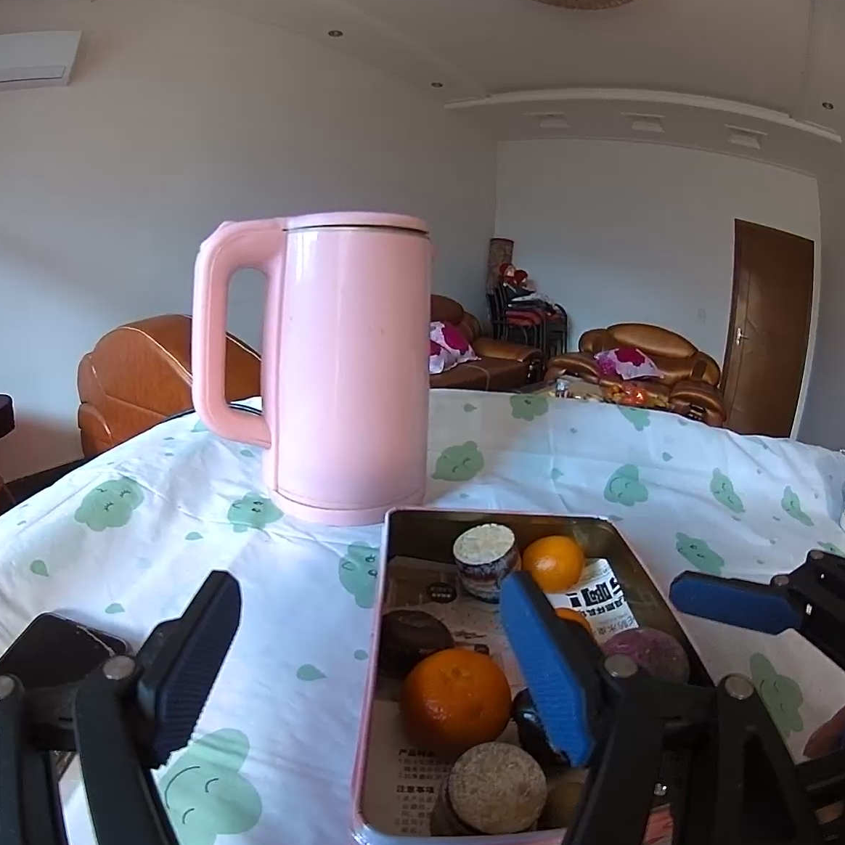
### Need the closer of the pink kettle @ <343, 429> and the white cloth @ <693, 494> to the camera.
The pink kettle is closer to the camera.

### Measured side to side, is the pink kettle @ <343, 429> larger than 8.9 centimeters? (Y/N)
Y

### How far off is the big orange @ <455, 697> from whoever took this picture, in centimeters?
14.9 centimeters.

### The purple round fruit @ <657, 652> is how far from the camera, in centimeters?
It's 14.2 centimeters away.

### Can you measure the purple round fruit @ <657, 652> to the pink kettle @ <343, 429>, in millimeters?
Just about 246 millimeters.

